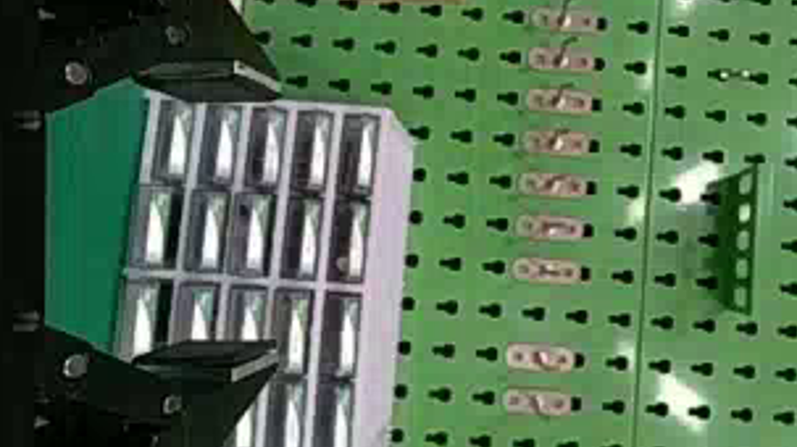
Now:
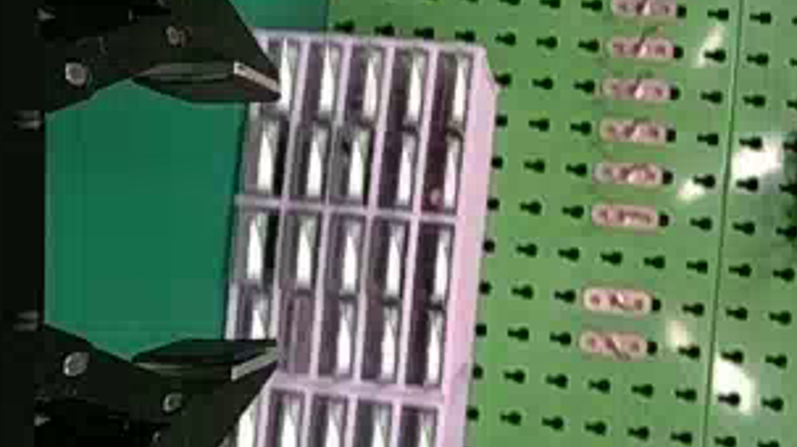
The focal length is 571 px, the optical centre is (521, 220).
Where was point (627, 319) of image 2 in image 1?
[550, 376]
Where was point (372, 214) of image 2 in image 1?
[273, 285]
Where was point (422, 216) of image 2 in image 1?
[326, 287]
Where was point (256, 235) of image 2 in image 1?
[144, 309]
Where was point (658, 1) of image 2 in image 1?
[576, 53]
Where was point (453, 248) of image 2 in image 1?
[360, 319]
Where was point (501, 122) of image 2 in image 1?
[418, 176]
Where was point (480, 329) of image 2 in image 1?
[399, 391]
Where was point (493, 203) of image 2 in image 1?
[410, 259]
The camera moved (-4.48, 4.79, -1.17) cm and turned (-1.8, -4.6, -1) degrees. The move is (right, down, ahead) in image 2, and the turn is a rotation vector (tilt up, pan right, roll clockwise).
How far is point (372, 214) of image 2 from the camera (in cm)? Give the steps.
In image 1: (273, 285)
Lens distortion: small
Corrected for the turn = (273, 285) rotated by (1.8, 4.6, 1) degrees = (325, 261)
Shift in x = 325 - 372 = -47 px
Pixels from centre = 325 - 521 = -196 px
Depth = (focal length * move right - pixels from centre * move ahead) / shift = (571 * (-4.48) - (-196) * (-1.17)) / (-47) = (-2558.08 - 229.32) / (-47) = -2787.4 / (-47) = 59.3 cm
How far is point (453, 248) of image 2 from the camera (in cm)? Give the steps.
In image 1: (360, 319)
Lens distortion: small
Corrected for the turn = (360, 319) rotated by (1.8, 4.6, 1) degrees = (408, 297)
Shift in y = 297 - 248 = 49 px
Pixels from centre = 297 - 220 = 77 px
Depth = (focal length * move down - pixels from centre * move ahead) / shift = (571 * 4.79 - 77 * (-1.17)) / 49 = (2735.09 - (-90.09)) / 49 = 2825.18 / 49 = 57.7 cm
